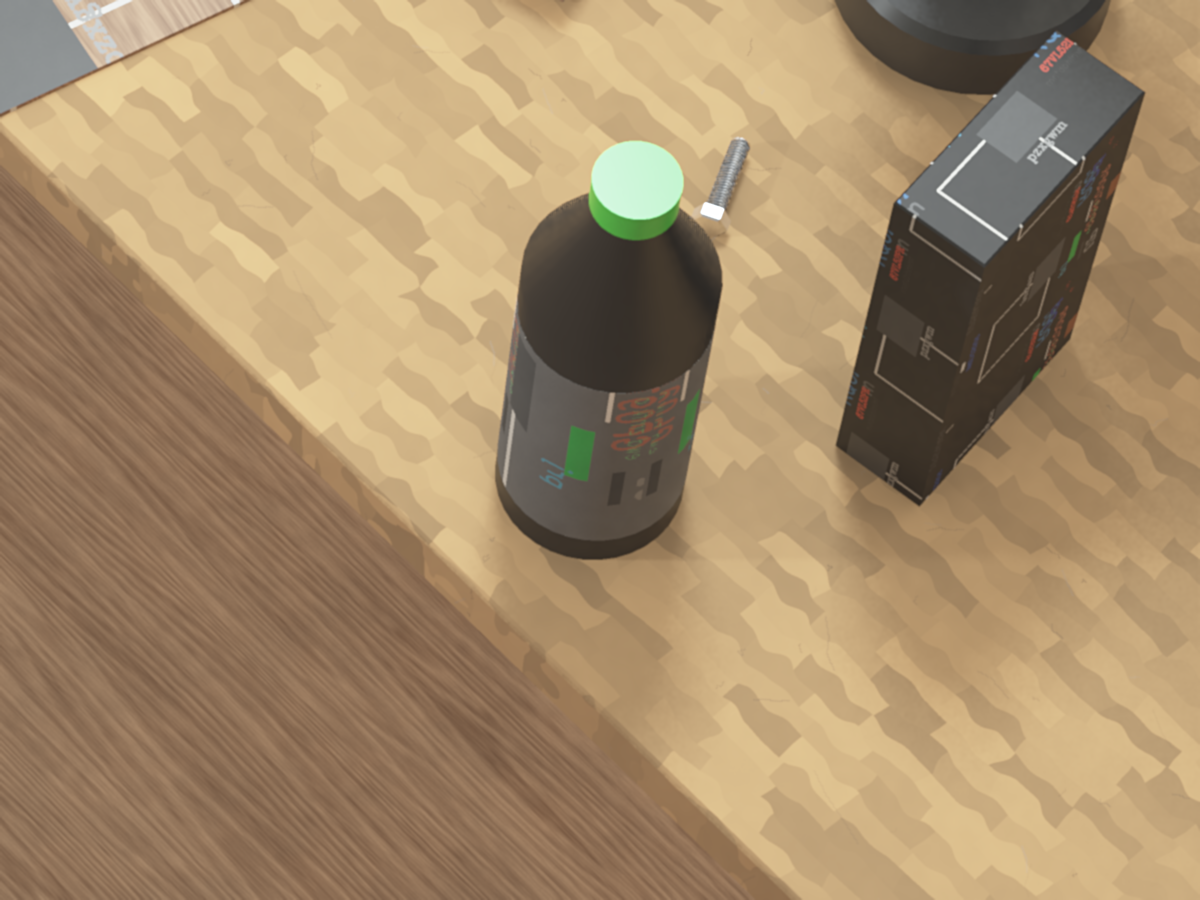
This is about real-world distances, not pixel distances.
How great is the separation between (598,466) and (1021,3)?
10.89 inches

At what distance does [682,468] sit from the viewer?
193.2cm

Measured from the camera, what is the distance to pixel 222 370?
200.2cm

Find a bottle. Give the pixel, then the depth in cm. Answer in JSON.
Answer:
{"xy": [608, 361], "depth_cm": 183.3}

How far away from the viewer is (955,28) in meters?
2.036

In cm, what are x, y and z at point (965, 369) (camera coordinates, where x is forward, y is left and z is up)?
(190.0, -12.6, 2.8)

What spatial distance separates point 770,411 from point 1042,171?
0.603 ft

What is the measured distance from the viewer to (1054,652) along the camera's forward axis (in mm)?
1952

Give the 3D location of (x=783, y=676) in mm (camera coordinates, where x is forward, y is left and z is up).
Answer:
(1939, -65, -80)

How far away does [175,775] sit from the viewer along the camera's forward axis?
271.8 cm

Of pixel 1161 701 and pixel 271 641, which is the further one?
pixel 271 641

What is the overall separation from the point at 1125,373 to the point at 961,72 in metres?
0.132

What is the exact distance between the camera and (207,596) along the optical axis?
2.768m

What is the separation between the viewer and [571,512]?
1926 mm

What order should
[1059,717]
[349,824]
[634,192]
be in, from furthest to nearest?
1. [349,824]
2. [1059,717]
3. [634,192]

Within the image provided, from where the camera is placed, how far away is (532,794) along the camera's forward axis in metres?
2.729

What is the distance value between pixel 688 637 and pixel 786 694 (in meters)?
0.040

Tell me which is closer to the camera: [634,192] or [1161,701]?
[634,192]
